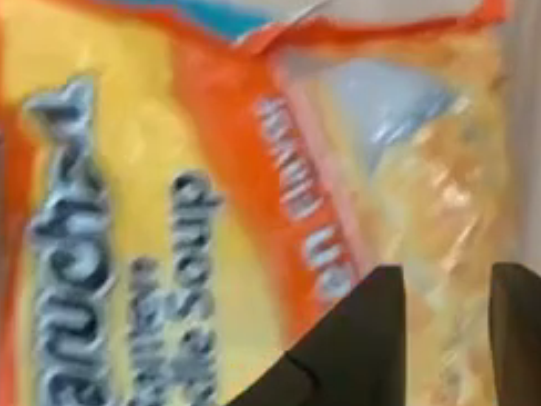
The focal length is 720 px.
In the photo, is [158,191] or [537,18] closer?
[158,191]

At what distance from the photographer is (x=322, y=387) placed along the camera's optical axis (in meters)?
0.068

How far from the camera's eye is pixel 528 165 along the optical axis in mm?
188

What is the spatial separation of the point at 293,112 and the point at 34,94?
49 mm

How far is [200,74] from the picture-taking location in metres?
0.144

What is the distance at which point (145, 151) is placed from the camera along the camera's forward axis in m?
0.143

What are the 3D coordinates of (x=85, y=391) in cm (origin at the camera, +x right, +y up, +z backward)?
(-3.6, -3.7, -15.2)

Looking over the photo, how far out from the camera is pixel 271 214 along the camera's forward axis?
145mm

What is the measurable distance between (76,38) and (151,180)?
0.030 m

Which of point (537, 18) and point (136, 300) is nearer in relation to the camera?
point (136, 300)

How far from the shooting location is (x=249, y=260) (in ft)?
0.483

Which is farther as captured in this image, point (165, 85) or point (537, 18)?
point (537, 18)

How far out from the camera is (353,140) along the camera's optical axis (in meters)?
0.146

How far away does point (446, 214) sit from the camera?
150 millimetres

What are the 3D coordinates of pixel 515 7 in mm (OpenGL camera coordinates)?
(65, 52, -183)

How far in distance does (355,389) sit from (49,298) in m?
0.095

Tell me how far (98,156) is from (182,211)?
0.019 meters
